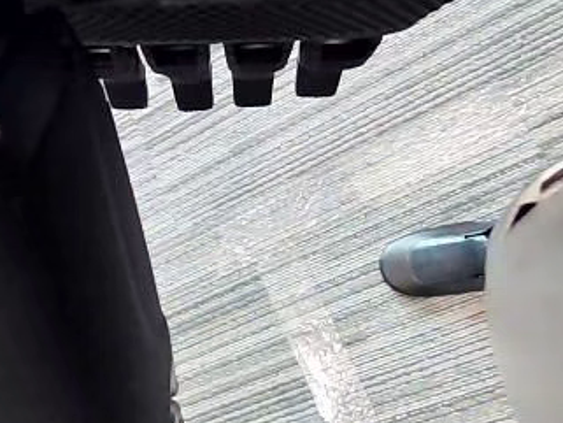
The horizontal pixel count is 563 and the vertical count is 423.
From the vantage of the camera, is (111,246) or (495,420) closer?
(111,246)

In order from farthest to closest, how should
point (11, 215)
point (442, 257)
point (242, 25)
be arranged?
point (442, 257) > point (242, 25) > point (11, 215)

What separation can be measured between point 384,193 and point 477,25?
191 millimetres

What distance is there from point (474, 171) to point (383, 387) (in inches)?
9.23

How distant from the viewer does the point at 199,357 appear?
61.0cm

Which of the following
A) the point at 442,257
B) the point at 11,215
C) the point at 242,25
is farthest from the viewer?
the point at 442,257

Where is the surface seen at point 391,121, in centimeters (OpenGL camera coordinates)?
(11.3, 9.4, -56.8)

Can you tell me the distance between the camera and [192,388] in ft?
2.008

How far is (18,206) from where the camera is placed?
4.3 centimetres

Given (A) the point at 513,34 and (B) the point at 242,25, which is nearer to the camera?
(B) the point at 242,25

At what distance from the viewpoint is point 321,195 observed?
58.1 cm

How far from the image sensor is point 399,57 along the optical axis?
0.568m

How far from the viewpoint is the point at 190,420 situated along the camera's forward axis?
610 millimetres

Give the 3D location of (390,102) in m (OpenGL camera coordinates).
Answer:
(0.112, 0.115, -0.568)

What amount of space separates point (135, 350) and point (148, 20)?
41 millimetres

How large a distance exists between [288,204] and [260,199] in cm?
3.2

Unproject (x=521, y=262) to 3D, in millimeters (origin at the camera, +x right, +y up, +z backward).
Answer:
(68, -14, -167)

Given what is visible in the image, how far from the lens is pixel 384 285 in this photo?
0.568 m

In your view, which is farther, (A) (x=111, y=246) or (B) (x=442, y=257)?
(B) (x=442, y=257)

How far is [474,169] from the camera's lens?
21.70 inches

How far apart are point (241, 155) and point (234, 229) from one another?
8.5 centimetres

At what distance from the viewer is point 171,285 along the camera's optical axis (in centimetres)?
61.7

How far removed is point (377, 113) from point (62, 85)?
1.775 ft
